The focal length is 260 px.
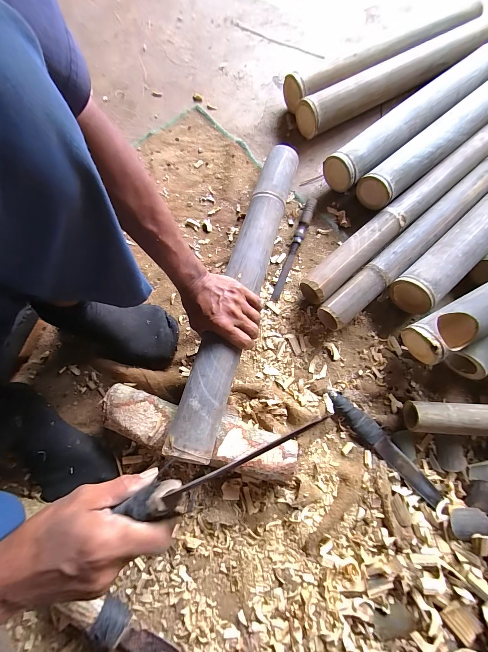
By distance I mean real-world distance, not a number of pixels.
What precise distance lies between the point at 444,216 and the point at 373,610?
0.70 metres

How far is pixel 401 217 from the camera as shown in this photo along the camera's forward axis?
52.7cm

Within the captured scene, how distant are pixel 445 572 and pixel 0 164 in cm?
70.3

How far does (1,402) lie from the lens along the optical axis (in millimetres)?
397

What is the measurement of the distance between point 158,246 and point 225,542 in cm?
48.2

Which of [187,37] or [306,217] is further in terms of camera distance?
[187,37]

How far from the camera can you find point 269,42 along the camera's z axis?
0.70 m

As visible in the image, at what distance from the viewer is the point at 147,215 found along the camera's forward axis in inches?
13.19

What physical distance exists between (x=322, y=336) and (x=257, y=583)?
424 mm

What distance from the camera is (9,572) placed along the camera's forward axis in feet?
0.70

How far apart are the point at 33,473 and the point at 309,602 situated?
0.49 meters

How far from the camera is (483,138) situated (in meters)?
0.58

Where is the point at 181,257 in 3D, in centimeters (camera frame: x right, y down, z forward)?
(-9.2, -10.2, 38.7)

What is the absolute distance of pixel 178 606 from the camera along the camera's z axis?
0.42m

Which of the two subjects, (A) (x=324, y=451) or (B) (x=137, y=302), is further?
(A) (x=324, y=451)

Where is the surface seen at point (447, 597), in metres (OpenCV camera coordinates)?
(0.322, 0.427, 0.429)

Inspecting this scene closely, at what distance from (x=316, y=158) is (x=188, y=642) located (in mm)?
944

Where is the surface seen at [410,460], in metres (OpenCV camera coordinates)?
(0.296, 0.237, 0.477)

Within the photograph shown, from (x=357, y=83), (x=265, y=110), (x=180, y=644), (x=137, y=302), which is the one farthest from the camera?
(x=265, y=110)

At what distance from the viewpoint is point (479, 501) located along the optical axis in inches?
17.76

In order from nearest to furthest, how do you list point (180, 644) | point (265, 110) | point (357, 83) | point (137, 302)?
point (137, 302) → point (180, 644) → point (357, 83) → point (265, 110)

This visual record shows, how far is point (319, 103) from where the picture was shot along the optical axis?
0.56 m

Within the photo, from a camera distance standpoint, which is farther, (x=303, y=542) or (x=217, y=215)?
(x=217, y=215)
